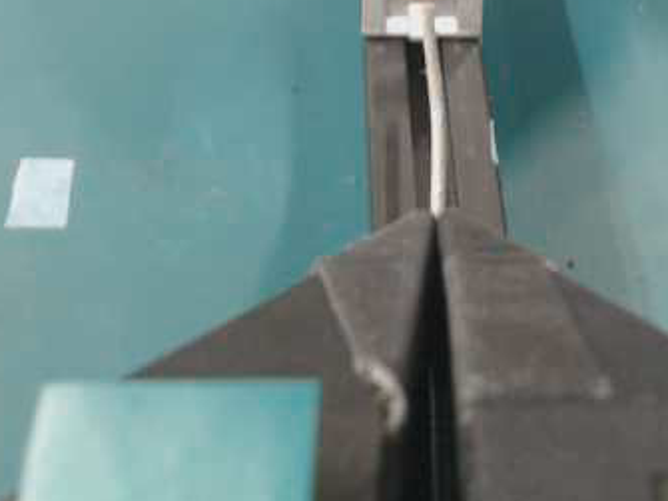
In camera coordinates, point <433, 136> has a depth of 190 mm.
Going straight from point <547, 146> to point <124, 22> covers 89 mm.
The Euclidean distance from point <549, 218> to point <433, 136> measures 49 mm.
